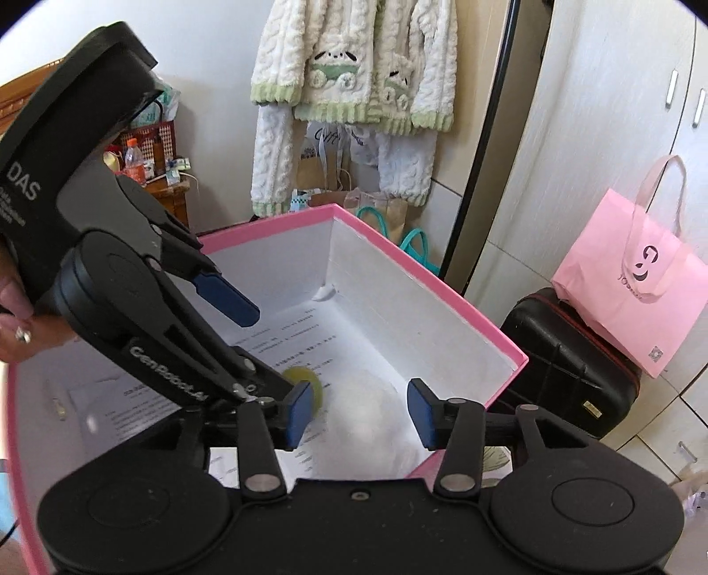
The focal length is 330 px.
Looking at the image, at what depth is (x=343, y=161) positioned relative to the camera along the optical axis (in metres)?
1.36

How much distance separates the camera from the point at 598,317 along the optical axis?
53.4 cm

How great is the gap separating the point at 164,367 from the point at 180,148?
1366 mm

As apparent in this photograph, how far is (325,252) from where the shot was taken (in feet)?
1.01

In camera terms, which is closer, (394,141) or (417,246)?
(394,141)

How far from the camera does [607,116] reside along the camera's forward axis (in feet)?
1.52

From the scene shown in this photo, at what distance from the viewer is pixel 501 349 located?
19.4 cm

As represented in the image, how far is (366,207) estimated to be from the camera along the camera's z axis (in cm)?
96.4

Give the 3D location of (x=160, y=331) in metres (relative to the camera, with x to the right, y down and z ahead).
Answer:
(-0.066, 0.006, 0.096)

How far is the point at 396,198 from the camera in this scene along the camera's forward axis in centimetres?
104.7

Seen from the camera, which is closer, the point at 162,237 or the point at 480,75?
the point at 162,237

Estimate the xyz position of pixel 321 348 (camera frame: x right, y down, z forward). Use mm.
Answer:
(-35, 32, 303)

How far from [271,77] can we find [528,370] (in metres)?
0.87

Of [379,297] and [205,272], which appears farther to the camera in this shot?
[379,297]

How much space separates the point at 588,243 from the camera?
0.54m

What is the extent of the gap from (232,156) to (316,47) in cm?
78.7

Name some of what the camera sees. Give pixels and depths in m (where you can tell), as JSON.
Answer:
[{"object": "knit sweater", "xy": [354, 67], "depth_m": 0.632}, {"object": "ball", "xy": [302, 374]}]

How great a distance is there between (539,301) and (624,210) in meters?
0.29
